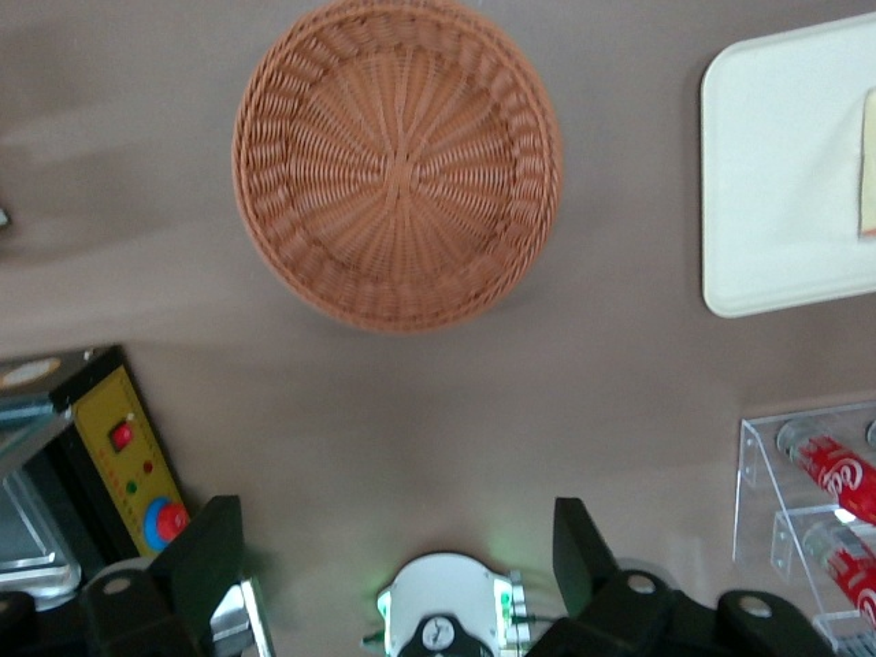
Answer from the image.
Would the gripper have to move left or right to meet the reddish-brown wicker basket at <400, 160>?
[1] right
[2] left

2

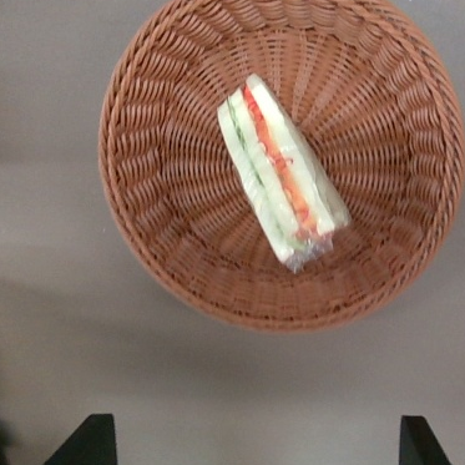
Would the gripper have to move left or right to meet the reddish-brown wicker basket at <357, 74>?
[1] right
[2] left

1

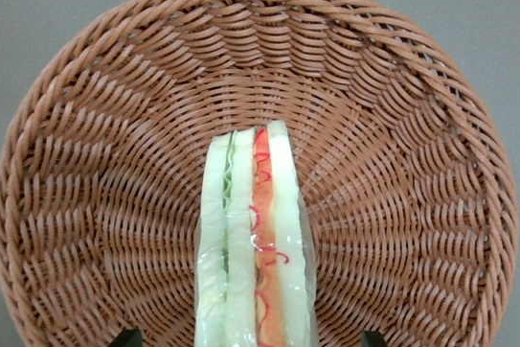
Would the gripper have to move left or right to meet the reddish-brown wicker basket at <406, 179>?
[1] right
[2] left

1

